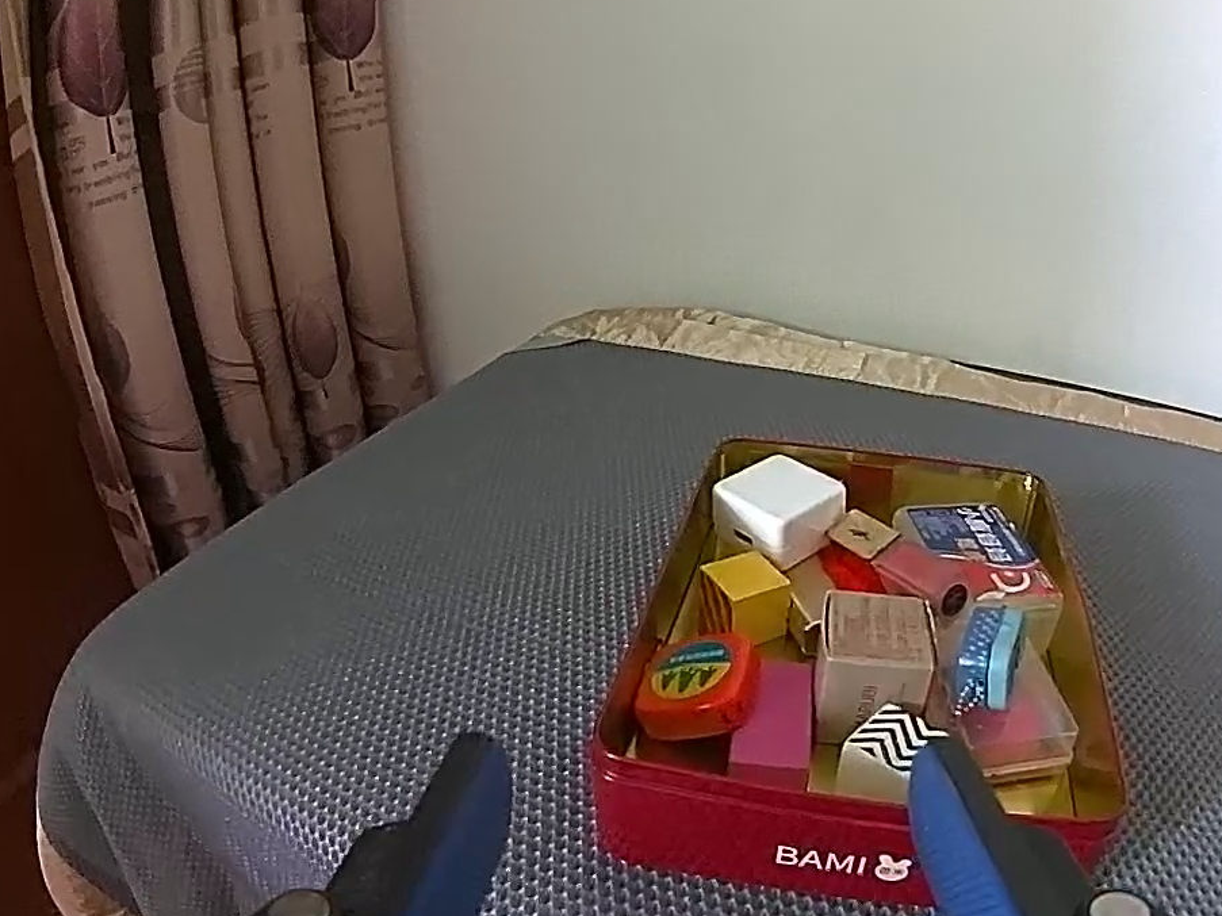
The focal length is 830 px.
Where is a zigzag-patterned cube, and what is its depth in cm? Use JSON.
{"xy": [889, 748], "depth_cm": 28.4}
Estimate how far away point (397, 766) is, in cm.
31.3
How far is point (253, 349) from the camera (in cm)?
74.7
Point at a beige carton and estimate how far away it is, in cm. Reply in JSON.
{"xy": [868, 655], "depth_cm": 30.6}
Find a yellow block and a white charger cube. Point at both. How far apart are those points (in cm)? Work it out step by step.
Yellow block: pixel (746, 587), depth ≈ 36.5 cm
White charger cube: pixel (774, 508), depth ≈ 39.0 cm
Offset across the image ≈ 3.8 cm
Depth offset = 39.0 - 36.5 = 2.5 cm
Straight-line distance = √(offset across the image² + depth offset²) = √(3.8² + 2.5²) = 4.5 cm
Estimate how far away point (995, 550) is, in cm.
38.7
